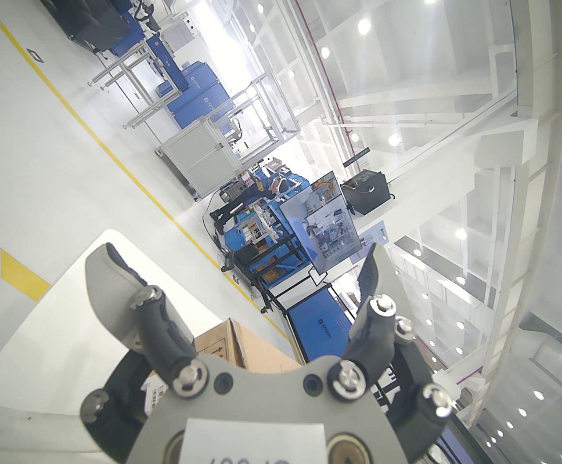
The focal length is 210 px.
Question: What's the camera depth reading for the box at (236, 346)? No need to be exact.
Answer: About 0.3 m.

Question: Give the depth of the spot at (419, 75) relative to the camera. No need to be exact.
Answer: It's 3.8 m away.

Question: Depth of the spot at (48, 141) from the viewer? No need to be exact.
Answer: 1.3 m from the camera.

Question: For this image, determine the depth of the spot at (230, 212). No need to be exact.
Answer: 3.8 m.

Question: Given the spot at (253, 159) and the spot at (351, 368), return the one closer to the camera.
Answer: The spot at (351, 368), by the look of it.

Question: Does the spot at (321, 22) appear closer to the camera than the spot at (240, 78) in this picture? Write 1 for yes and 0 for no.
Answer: 1

